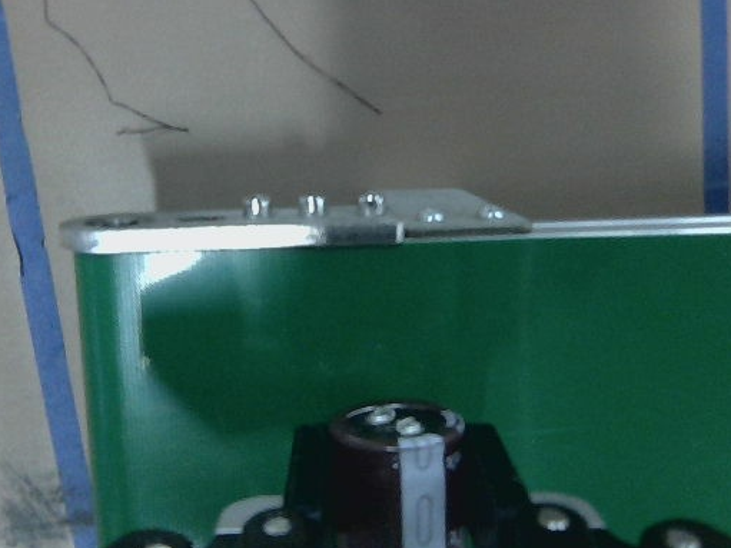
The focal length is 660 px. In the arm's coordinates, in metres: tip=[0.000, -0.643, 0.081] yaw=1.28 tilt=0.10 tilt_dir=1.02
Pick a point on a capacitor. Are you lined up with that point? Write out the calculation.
Capacitor: at (396, 500)
Going straight down, the gripper lands at: (392, 464)
Offset right in the image ≈ -0.004 m
Offset up in the image ≈ 0.005 m, after correcting for the viewing angle (in raw pixels, the point is below the landing spot)
Image right, in the arm's axes = (cos(yaw), sin(yaw)) = (cos(1.28), sin(1.28)) = (0.287, 0.958)
Image up, in the arm's axes = (-sin(yaw), cos(yaw)) = (-0.958, 0.287)
Move = offset right × image right + offset up × image up = -0.004 × (0.287, 0.958) + 0.005 × (-0.958, 0.287) = (-0.006, -0.002) m
New position = tip + move = (0.000, -0.643) + (-0.006, -0.002) = (-0.006, -0.645) m
Length of the move = √((-0.006)² + (-0.002)²) = 0.006 m
Lined up (within 0.02 m)? 0.006 < 0.02, so yes
